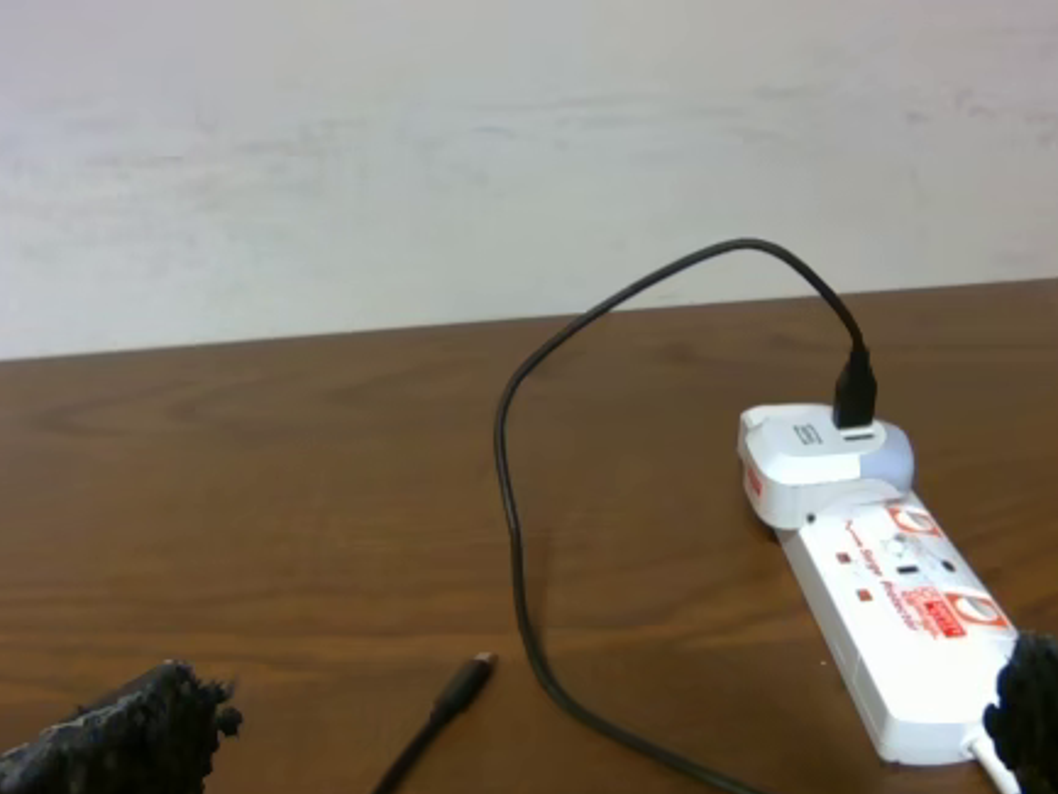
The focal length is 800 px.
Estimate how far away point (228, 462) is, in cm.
46.0
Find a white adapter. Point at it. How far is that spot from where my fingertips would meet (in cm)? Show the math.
Where the fingertips would meet: pixel (577, 727), depth ≈ 9.5 cm
White adapter: pixel (915, 624), depth ≈ 29.2 cm
Ahead = object depth - fingertip depth = 29.2 - 9.5 = 19.7 cm
Right of the fingertips ≈ 12.4 cm
Down from the fingertips ≈ 3.5 cm
Straight-line distance = √(ahead² + right² + down²) = √(19.7² + 12.4² + 3.5²) = 23.5 cm
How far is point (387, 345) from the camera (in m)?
0.585
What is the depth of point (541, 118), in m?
0.538
